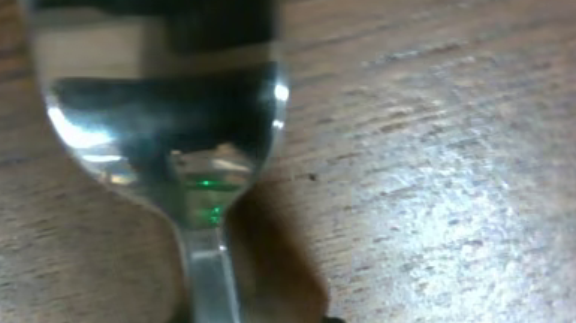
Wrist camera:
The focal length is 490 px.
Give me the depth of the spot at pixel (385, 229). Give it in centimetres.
9

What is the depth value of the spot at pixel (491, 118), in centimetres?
8

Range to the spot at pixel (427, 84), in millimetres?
75

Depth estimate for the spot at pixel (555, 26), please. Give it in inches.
3

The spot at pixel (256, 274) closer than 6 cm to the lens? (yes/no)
No.

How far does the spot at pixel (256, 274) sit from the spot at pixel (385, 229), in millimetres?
25

